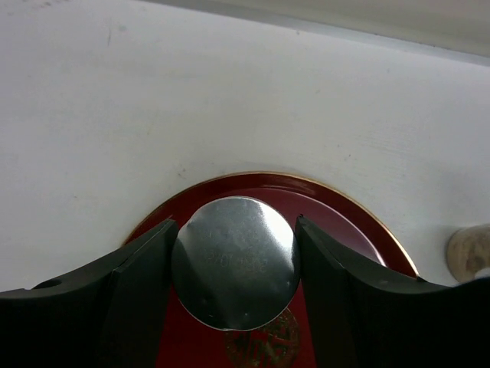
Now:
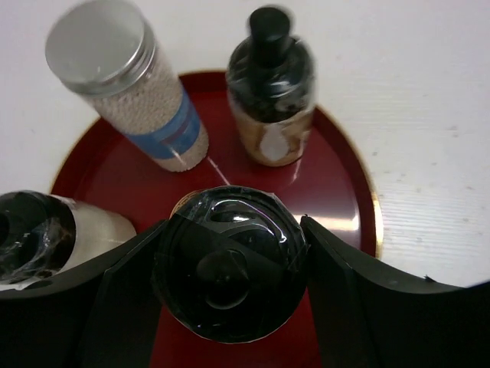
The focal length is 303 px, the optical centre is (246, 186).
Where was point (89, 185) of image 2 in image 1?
hidden
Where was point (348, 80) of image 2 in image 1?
[411, 203]
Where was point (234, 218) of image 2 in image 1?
moved
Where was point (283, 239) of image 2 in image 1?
moved
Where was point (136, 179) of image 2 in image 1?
hidden
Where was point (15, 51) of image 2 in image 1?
[59, 97]
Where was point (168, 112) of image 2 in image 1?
hidden
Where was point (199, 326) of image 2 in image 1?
moved
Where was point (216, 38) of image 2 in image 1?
[284, 130]
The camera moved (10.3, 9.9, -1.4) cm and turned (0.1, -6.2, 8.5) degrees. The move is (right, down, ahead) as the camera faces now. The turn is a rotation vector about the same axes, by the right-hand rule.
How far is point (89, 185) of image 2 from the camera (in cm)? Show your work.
Match in image 1: hidden, so can't triangulate
Depth by eye ≈ 30.9 cm
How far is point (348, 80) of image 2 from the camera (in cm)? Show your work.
Match in image 1: (411, 203)
Lens distortion: small
Without the rotation = (411, 203) rotated by (-0.1, 6.2, -8.5) degrees = (457, 176)
Disparity in x = 457 − 348 = 109 px
Pixels from centre = 457 − 246 = 211 px
Depth = (focal length × move right − pixels from centre × move ahead) / disparity = (303 × 10.3 − 211 × (-1.4)) / 109 = (3120.9 − (-295.4)) / 109 = 3416.3 / 109 = 31.3 cm
